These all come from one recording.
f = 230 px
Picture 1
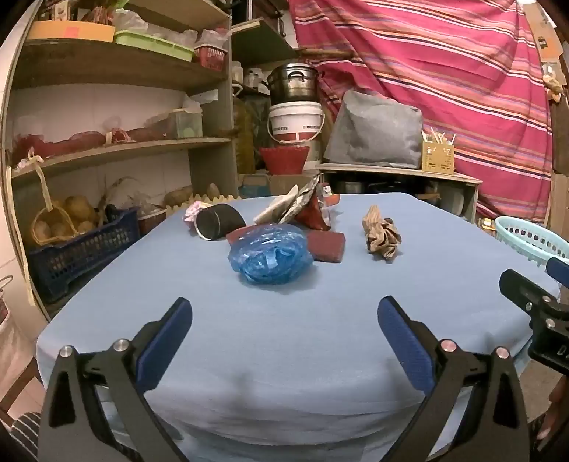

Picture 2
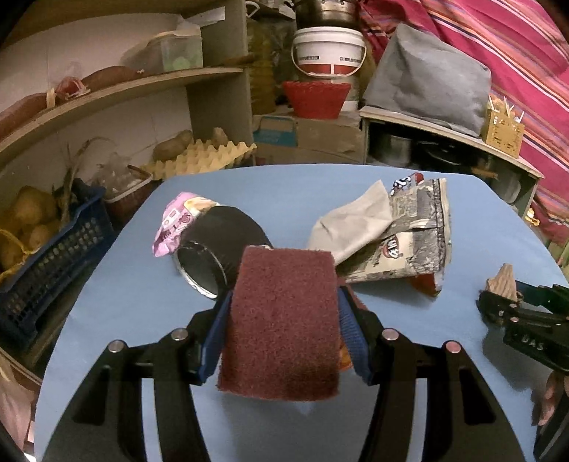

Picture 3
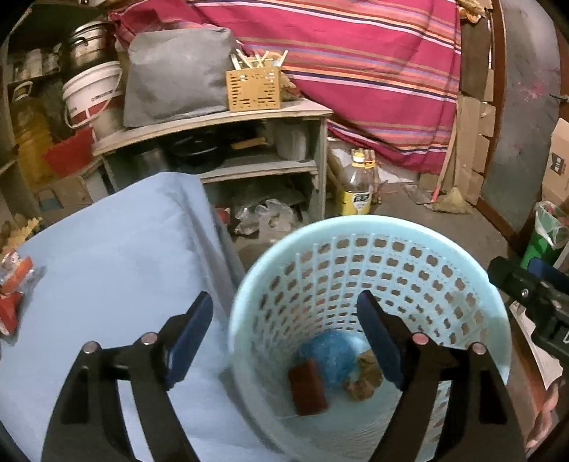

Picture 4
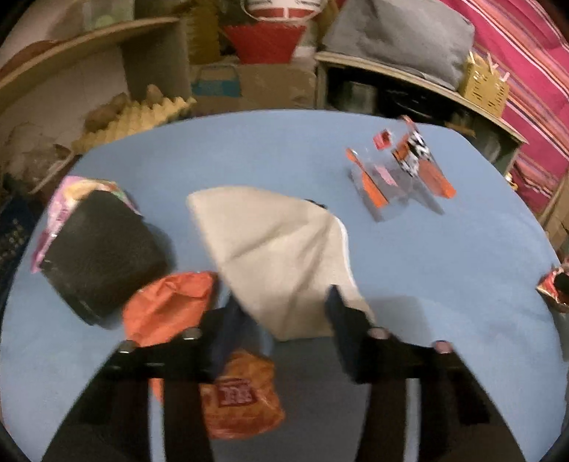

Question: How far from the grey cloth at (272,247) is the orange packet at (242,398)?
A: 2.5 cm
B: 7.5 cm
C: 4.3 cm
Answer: B

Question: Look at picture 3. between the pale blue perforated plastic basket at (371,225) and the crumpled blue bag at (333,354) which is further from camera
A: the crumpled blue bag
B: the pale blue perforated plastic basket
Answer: A

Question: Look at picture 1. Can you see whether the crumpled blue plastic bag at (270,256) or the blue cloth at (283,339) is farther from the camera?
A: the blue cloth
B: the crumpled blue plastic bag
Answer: B

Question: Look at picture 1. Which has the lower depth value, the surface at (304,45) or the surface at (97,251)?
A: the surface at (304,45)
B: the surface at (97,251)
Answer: B

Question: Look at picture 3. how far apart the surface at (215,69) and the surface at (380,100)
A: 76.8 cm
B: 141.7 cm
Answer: A

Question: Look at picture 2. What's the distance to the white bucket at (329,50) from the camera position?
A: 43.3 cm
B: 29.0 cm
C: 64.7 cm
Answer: C

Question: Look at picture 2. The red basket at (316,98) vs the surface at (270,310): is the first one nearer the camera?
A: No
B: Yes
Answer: A

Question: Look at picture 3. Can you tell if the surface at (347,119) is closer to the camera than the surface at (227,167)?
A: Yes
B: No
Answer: B

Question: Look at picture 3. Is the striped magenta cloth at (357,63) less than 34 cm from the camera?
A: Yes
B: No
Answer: B

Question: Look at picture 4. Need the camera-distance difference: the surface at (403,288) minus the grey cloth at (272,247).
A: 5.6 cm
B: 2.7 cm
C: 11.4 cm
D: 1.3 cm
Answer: B

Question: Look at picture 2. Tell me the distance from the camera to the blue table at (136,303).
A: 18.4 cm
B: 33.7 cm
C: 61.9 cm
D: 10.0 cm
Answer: A

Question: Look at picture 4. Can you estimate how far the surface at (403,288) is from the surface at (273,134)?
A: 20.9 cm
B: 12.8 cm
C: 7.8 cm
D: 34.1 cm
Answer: A

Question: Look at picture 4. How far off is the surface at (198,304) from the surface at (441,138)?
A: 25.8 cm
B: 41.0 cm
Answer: B

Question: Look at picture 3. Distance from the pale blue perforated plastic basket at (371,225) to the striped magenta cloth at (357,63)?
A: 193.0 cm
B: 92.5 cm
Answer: B

